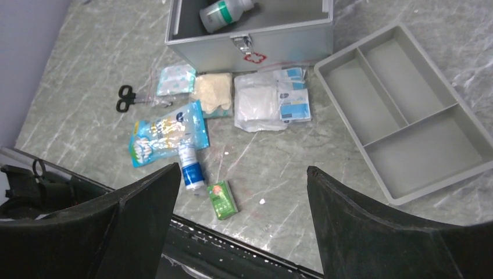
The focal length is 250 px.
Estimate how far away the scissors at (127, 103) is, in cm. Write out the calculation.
Real size ≈ 5.1 cm
Opposite edges: (121, 112), (134, 93)
Size in pixels = √((134 - 121)² + (112 - 93)²) = 23 px
Depth = focal length × real size / size in pixels = 250 × 5.1 / 23 = 55.4 cm
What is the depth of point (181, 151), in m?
0.448
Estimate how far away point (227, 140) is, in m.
0.460
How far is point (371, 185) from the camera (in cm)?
37.1
